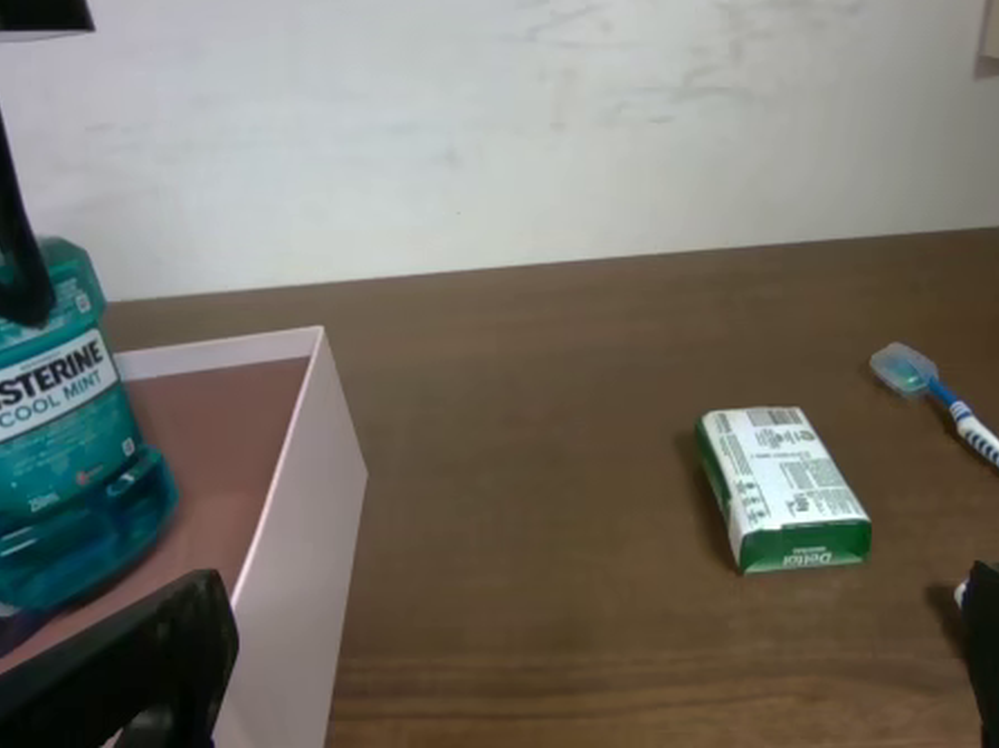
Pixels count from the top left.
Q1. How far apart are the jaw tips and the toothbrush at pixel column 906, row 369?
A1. Looks like 378 millimeters.

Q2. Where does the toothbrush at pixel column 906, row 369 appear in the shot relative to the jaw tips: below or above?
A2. In the shot, the toothbrush at pixel column 906, row 369 is above the jaw tips.

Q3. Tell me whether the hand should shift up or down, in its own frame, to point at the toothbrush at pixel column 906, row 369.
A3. Move down.

